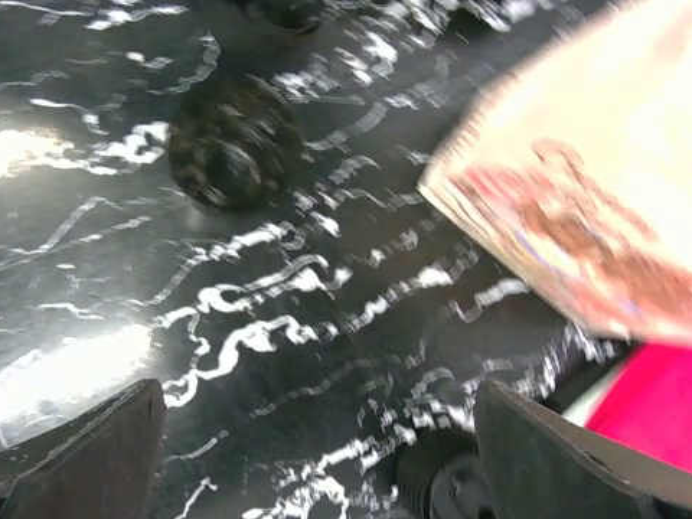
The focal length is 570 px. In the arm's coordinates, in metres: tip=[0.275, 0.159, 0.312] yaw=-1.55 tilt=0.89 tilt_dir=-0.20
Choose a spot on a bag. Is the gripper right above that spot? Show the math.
Bag: pixel (622, 182)
Spot straight below the gripper: (220, 339)
Error right in the picture ≈ 0.185 m
Error up in the picture ≈ 0.085 m
Picture right, in the arm's axes = (cos(yaw), sin(yaw)) = (cos(-1.55), sin(-1.55)) = (0.021, -1.000)
Picture up, in the arm's axes = (-sin(yaw), cos(yaw)) = (1.000, 0.021)
Move = error right × picture right + error up × picture up = 0.185 × (0.021, -1.000) + 0.085 × (1.000, 0.021) = (0.089, -0.183) m
Goal = tip + move = (0.275, 0.159) + (0.089, -0.183) = (0.364, -0.024) m
Distance to move = √(0.089² + (-0.183)²) = 0.203 m
Lined up (within 0.02 m)? 0.203 ≥ 0.02, so no
